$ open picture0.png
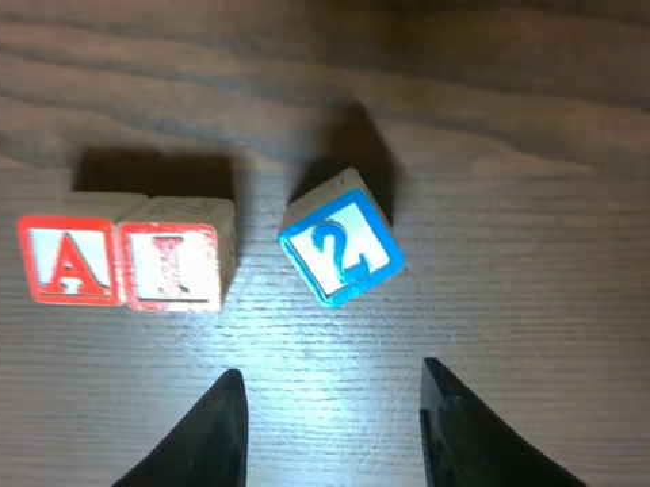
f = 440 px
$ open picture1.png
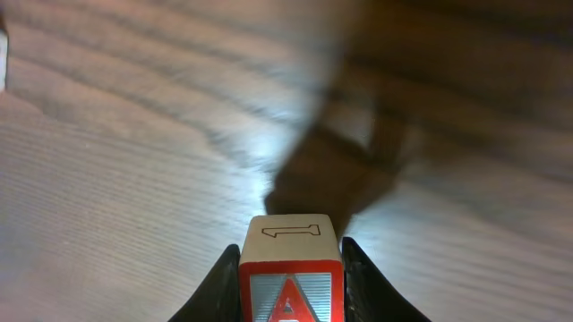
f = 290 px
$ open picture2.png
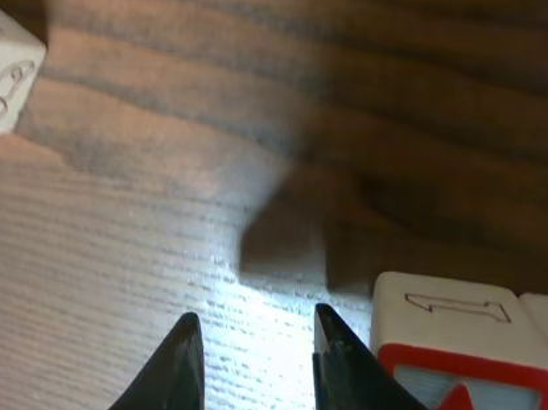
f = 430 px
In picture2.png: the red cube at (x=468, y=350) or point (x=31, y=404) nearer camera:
The red cube at (x=468, y=350)
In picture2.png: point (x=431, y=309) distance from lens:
4 inches
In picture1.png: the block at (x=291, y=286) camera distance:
3 inches
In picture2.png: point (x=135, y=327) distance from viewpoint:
5 inches
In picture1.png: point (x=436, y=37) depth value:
3 inches
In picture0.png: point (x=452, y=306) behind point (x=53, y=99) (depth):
1 inch
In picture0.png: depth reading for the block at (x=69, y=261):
5 inches
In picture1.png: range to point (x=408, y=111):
3 inches
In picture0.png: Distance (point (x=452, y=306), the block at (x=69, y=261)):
5 inches
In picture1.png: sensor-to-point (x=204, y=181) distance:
5 inches
